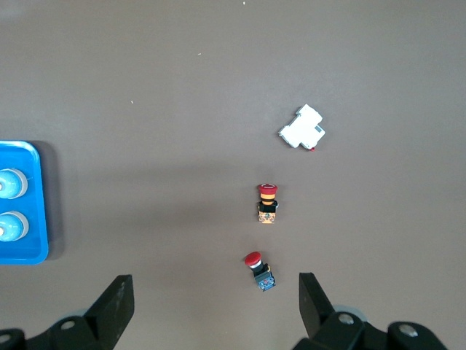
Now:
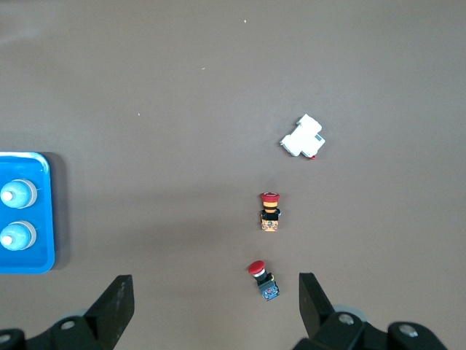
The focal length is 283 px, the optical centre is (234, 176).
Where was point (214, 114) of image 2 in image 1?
[211, 102]
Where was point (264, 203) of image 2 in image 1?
[262, 195]
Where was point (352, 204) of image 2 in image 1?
[350, 196]
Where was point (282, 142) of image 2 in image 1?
[281, 133]
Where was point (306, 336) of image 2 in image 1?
on the gripper
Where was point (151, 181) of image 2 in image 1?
[145, 171]
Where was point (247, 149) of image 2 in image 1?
[245, 140]
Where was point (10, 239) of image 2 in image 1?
[1, 230]
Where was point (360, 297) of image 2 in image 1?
[354, 288]
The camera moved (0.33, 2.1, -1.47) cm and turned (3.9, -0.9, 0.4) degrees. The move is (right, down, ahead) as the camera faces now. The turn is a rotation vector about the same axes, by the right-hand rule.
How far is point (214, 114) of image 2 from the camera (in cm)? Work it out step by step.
Match in image 1: (211, 102)
Lens distortion: small
Corrected for the turn = (211, 102) rotated by (-3.9, 0.9, -0.4) degrees = (215, 122)
Disparity in y = 122 − 114 = 8 px, too small to triangulate
Depth ≈ 59.5 cm
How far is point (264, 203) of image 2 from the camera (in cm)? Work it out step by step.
Match in image 1: (262, 195)
Lens distortion: small
Corrected for the turn = (262, 195) rotated by (-3.9, 0.9, -0.4) degrees = (267, 214)
Disparity in y = 214 − 203 = 11 px
Pixels from centre = 214 − 176 = 38 px
Depth = (focal length × move down − pixels from centre × move ahead) ÷ disparity = (283 × 2.1 − 38 × (-1.47)) ÷ 11 = (594.3 − (-55.86)) ÷ 11 = 650.16 ÷ 11 = 59.1 cm
